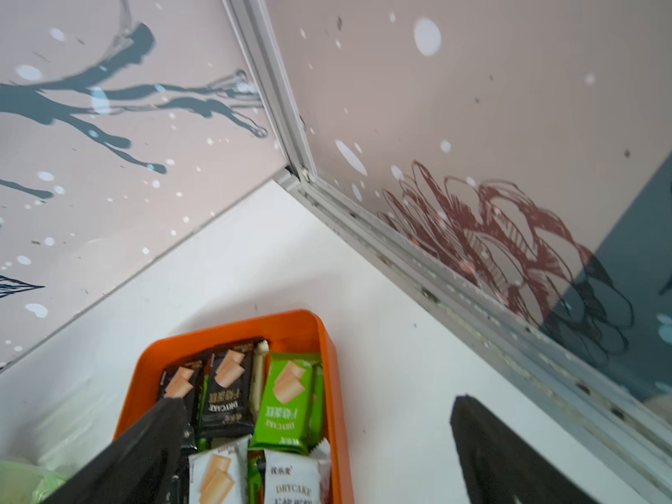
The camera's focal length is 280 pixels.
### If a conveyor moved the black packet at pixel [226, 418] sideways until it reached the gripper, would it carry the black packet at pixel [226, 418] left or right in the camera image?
Right

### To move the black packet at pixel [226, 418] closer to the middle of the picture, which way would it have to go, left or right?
Right

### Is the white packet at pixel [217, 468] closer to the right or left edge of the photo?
Left

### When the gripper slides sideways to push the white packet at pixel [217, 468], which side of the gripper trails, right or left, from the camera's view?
Right

